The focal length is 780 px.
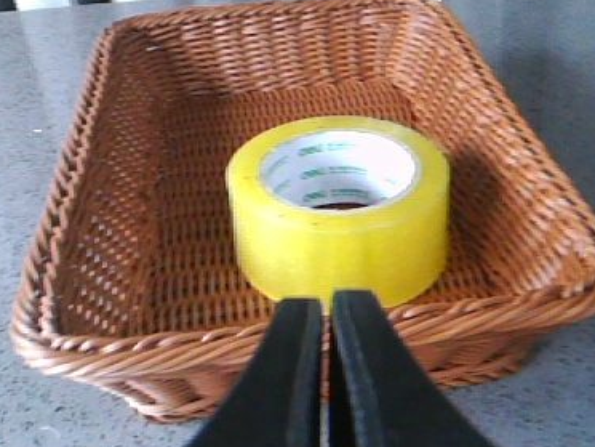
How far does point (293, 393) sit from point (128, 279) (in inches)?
12.91

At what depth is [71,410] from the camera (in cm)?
37.0

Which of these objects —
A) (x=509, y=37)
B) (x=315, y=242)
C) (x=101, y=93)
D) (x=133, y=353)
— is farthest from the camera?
(x=509, y=37)

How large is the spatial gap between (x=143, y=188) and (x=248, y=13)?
16.5 centimetres

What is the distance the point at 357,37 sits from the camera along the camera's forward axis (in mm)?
566

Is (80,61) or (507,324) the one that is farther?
(80,61)

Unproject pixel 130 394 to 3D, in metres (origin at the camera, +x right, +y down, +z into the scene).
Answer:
(-0.068, 0.069, 0.336)

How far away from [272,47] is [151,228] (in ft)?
0.613

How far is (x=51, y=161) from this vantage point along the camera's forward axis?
1.764ft

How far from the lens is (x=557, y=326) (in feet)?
1.013

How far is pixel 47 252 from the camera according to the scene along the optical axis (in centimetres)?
35.4

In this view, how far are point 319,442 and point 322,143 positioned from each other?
1.123 feet

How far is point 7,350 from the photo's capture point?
0.403 metres

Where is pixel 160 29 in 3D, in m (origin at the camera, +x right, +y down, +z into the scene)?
(-0.098, -0.138, 0.557)

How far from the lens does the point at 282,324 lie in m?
0.102

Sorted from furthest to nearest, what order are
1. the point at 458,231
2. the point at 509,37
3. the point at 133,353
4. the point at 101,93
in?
the point at 509,37 > the point at 101,93 > the point at 458,231 > the point at 133,353

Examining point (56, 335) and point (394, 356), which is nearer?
point (394, 356)

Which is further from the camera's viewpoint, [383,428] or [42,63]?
[42,63]

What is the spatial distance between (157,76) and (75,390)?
259 mm

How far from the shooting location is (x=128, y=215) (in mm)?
436

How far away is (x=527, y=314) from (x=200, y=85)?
1.134 ft

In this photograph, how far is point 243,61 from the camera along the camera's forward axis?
56.9 centimetres

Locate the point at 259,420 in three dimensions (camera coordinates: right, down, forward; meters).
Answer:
(-0.004, 0.019, 0.080)
